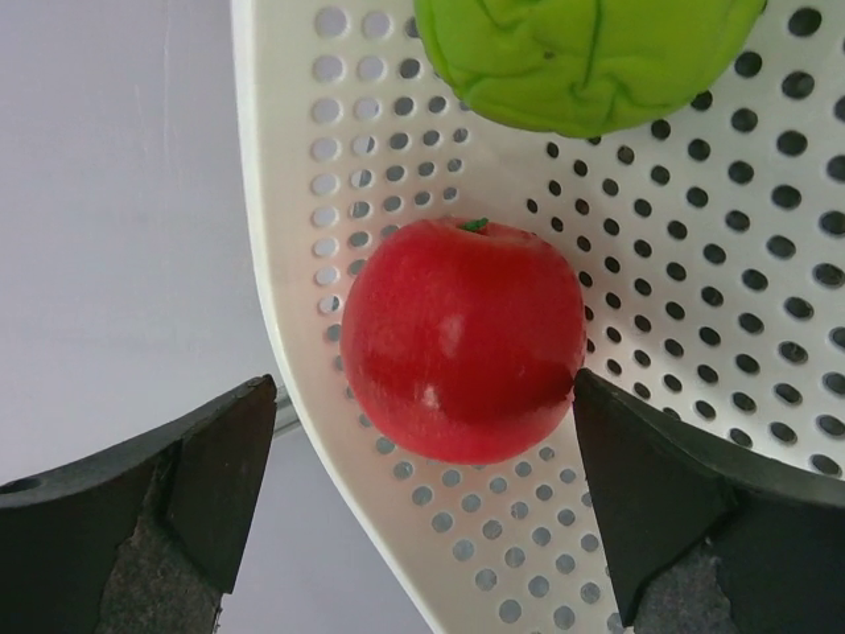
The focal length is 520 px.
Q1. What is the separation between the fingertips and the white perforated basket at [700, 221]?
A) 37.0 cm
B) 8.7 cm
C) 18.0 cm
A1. B)

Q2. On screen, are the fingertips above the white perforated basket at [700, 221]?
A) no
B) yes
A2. A)

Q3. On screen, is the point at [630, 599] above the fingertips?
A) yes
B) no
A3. B)

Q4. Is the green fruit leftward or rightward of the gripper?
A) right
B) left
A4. A)

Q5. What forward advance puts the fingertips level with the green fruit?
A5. 1.1 cm

